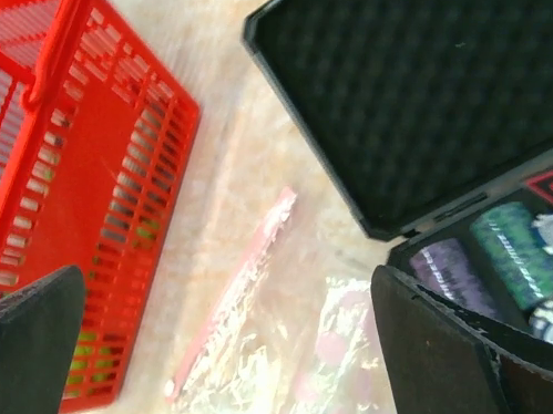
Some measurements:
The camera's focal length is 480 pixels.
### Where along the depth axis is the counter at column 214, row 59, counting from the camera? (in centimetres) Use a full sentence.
The range from the camera to the counter at column 214, row 59 is 63.7 cm.

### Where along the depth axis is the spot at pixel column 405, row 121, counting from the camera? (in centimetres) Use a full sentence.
The range from the camera to the spot at pixel column 405, row 121 is 38.7 cm.

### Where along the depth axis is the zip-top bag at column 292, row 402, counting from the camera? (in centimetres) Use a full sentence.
The range from the camera to the zip-top bag at column 292, row 402 is 44.6 cm.

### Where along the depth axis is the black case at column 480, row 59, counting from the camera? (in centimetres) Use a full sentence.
The range from the camera to the black case at column 480, row 59 is 36.6 cm.

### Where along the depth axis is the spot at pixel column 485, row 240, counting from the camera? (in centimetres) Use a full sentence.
The range from the camera to the spot at pixel column 485, row 240 is 35.3 cm.

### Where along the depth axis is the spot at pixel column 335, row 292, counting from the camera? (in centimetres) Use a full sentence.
The range from the camera to the spot at pixel column 335, row 292 is 46.0 cm.

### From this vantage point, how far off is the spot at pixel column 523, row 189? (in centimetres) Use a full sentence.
The camera depth at the spot at pixel column 523, row 189 is 35.8 cm.

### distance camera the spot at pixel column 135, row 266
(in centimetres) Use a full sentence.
The depth of the spot at pixel column 135, row 266 is 53.2 cm.

